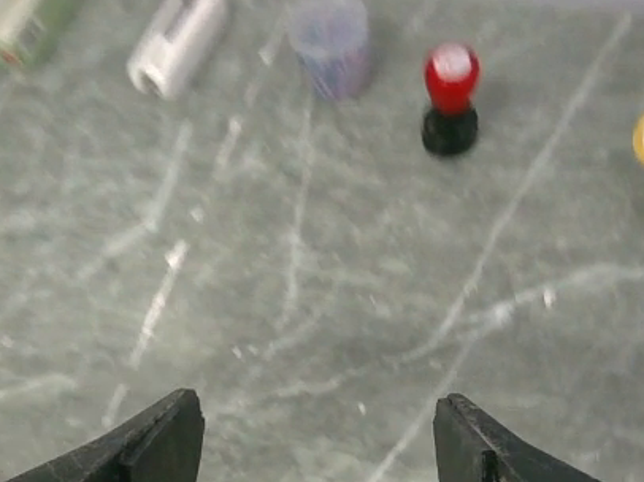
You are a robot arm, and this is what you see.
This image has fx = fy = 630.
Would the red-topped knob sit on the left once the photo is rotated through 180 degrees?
Yes
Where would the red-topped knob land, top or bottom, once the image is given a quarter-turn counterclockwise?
Top
